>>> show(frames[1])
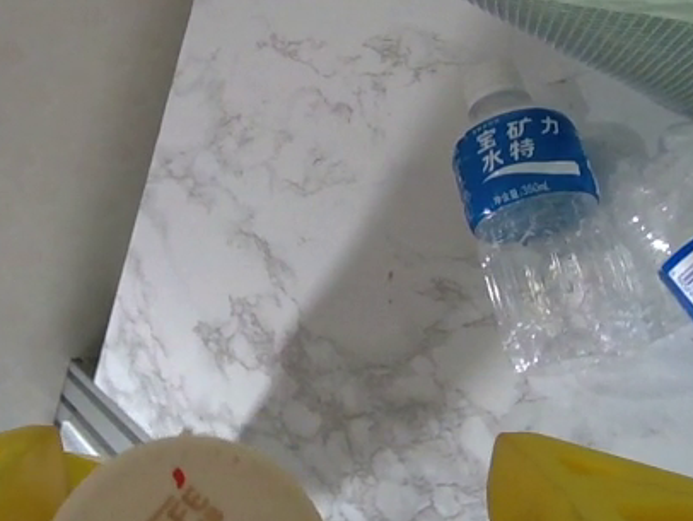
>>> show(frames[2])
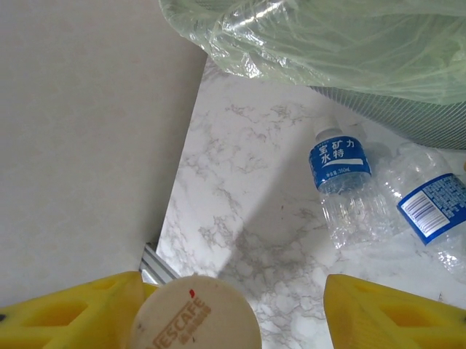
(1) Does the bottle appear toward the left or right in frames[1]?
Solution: right
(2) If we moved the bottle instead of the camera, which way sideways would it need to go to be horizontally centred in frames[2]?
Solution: left
